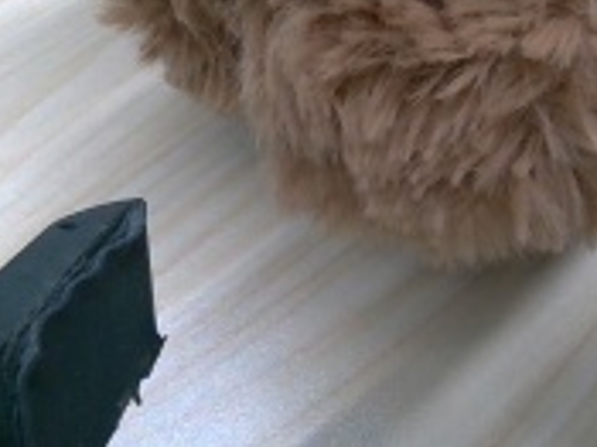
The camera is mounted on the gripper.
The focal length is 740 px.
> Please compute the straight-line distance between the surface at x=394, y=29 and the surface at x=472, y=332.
around 0.062 m
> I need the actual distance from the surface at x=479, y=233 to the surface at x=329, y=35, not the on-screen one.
around 0.034 m
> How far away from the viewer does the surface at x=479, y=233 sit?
around 0.101 m
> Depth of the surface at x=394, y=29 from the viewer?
around 0.091 m
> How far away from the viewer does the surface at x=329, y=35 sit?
around 0.093 m
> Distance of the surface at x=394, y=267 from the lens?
around 0.143 m
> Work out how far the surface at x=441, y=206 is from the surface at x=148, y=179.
around 0.088 m
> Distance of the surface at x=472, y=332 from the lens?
around 0.131 m
